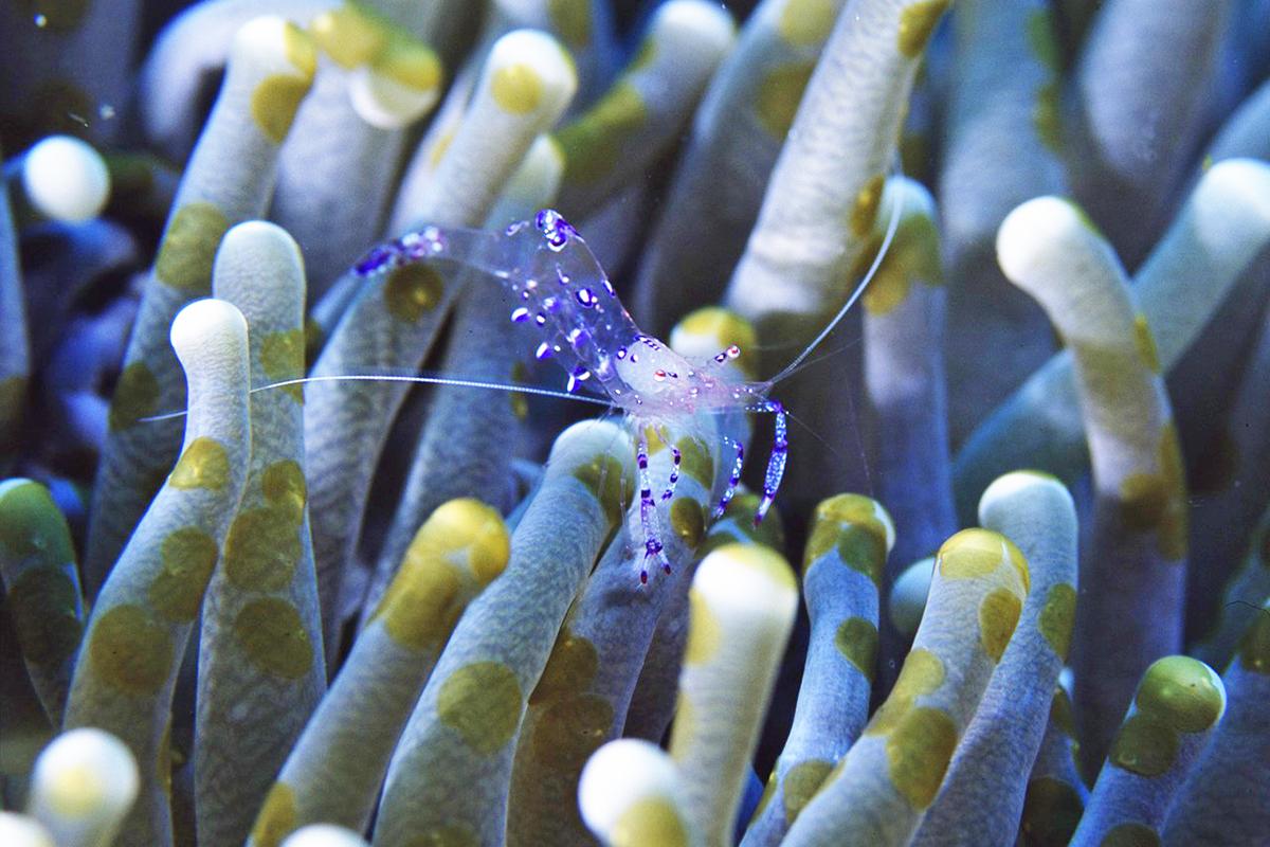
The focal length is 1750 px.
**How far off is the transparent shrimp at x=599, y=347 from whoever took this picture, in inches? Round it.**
roughly 3 inches

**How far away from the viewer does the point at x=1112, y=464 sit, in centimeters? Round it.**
roughly 8 centimeters

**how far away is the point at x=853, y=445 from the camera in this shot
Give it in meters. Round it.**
roughly 0.08 meters

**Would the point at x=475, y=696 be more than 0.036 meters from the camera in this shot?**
yes

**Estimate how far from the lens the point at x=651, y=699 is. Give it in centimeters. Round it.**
roughly 7 centimeters

